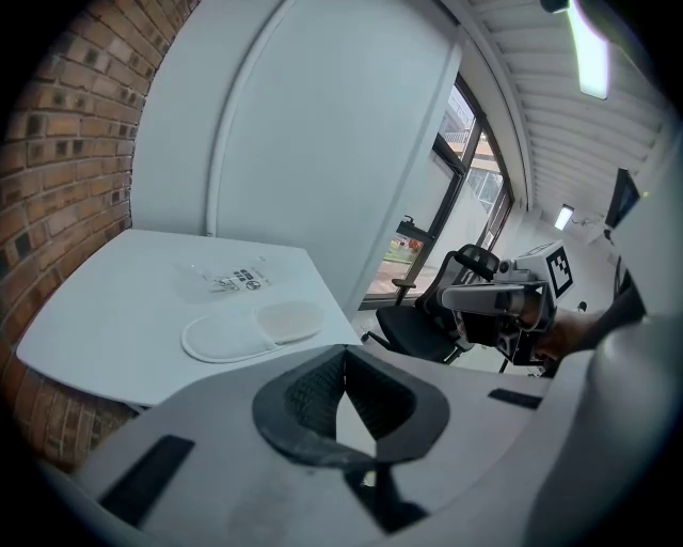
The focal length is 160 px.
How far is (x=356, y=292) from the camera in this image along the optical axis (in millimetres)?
1177

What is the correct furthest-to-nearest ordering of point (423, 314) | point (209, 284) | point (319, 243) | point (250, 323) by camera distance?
point (423, 314)
point (319, 243)
point (209, 284)
point (250, 323)

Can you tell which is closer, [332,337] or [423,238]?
[332,337]

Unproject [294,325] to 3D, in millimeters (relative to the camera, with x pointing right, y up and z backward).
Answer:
(-108, -121, -336)

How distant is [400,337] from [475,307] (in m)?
0.896

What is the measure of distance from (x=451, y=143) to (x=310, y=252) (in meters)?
1.861

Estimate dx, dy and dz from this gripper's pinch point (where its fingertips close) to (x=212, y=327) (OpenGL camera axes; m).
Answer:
(-0.255, -0.056, -0.138)

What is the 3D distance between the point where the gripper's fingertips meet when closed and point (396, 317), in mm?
1100

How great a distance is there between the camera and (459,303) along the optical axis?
0.157 meters

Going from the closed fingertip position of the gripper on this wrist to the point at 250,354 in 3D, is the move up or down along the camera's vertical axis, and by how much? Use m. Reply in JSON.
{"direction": "down", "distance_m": 0.094}

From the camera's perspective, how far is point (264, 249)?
632mm

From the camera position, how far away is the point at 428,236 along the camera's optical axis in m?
1.687

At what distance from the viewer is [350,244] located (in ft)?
3.132

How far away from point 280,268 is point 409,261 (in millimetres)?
1775

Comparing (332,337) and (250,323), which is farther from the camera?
(332,337)

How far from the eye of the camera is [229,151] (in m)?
0.470

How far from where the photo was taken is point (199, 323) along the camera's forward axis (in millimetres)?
245

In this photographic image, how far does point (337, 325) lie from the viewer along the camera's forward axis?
40.3cm

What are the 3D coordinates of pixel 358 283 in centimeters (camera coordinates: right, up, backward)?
(10.7, -9.8, -115.5)

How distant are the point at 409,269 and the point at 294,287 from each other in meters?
1.833

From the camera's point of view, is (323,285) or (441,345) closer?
(323,285)

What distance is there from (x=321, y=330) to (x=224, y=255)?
1.381 ft

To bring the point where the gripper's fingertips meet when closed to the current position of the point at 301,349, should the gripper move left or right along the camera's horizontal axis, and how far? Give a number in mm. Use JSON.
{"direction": "left", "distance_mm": 92}

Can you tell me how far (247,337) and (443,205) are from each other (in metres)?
2.064

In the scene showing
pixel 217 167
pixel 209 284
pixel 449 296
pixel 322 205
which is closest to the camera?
pixel 449 296

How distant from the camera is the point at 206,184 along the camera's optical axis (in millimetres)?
484

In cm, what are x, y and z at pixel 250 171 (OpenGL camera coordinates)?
(-38.1, 40.5, -54.8)
